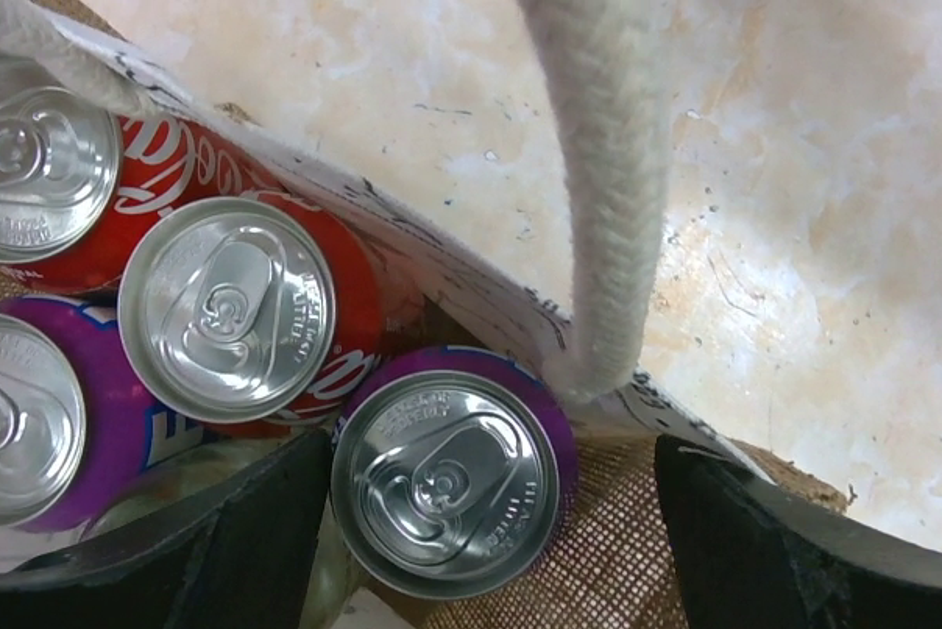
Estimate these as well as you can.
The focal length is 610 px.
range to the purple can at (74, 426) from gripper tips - 4 inches
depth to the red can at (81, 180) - 6 inches
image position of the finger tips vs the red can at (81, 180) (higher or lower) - lower
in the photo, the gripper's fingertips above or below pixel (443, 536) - above
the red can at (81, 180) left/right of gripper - left
